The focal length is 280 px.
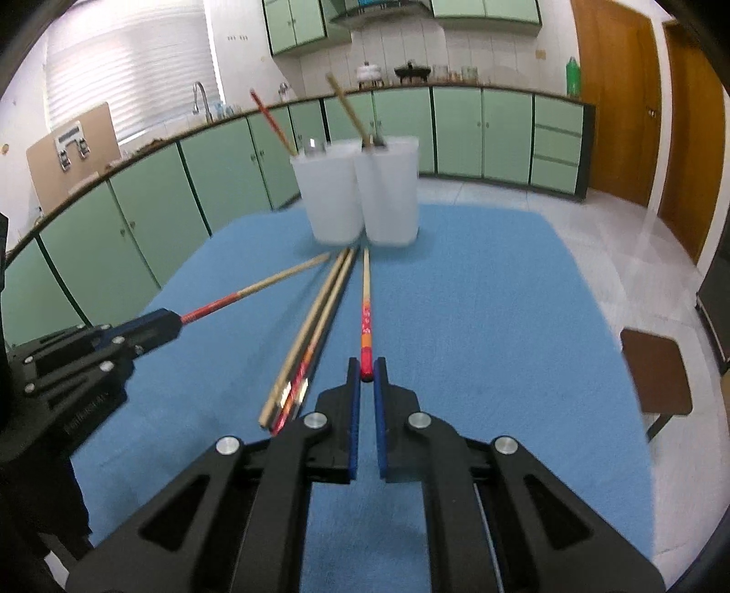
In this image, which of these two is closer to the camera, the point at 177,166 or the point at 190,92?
the point at 177,166

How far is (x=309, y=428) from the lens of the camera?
68 millimetres

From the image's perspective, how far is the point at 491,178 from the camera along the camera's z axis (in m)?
1.780

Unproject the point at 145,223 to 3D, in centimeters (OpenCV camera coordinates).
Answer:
(-106.5, -35.7, 100.2)

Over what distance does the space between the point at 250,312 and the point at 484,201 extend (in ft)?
5.593

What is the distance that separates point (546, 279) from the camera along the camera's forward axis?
0.259 metres

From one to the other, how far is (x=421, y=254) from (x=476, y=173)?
1881mm

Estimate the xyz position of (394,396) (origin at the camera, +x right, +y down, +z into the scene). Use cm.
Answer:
(0.9, 3.3, 8.9)

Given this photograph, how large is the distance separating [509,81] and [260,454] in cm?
261.0

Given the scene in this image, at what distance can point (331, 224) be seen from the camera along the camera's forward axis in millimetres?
343

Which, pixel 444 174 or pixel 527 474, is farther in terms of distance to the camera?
pixel 444 174

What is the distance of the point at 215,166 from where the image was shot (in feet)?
4.154

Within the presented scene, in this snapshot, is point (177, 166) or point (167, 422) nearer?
point (167, 422)

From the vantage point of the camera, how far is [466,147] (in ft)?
5.602

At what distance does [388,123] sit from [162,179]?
161.4 centimetres

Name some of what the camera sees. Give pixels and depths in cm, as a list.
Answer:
- cups (356, 196): 32.0 cm

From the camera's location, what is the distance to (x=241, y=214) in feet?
5.027

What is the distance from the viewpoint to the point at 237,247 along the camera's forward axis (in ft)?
1.326
